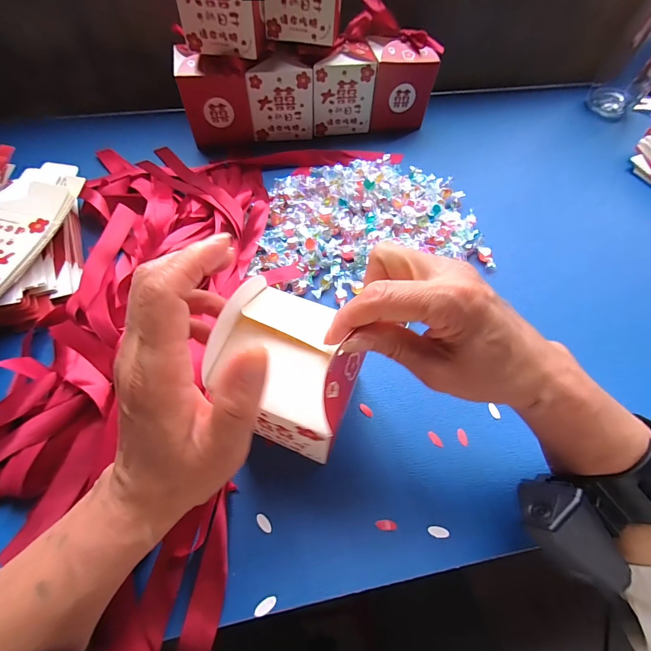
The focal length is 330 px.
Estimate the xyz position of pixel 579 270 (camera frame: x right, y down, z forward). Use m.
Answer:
(0.454, -0.098, 0.598)

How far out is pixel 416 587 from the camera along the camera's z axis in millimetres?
511

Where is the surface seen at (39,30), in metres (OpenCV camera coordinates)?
(-0.368, -0.380, 0.430)

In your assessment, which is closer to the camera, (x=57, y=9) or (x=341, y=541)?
(x=341, y=541)

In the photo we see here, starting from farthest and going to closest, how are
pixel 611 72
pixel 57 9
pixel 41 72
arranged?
1. pixel 611 72
2. pixel 41 72
3. pixel 57 9

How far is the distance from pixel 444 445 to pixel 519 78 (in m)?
0.707

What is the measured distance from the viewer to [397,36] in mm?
439

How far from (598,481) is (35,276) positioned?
450 millimetres

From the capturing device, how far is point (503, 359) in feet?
0.527

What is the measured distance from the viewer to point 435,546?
0.222 metres

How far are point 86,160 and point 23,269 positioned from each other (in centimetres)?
27.2

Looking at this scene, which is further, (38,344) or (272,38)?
(272,38)

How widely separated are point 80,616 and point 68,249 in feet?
1.041

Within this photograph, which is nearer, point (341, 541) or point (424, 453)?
point (341, 541)

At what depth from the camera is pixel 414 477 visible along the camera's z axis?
249 mm

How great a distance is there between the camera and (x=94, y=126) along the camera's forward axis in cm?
53.6

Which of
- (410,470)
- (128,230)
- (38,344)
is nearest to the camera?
(410,470)

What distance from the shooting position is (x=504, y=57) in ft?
2.000

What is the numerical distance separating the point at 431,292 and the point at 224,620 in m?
0.223

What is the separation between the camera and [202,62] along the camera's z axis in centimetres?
39.6

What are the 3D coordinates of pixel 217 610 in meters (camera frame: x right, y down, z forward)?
(-0.064, 0.171, 0.200)

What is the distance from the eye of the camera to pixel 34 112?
0.497 meters

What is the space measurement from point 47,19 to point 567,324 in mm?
935
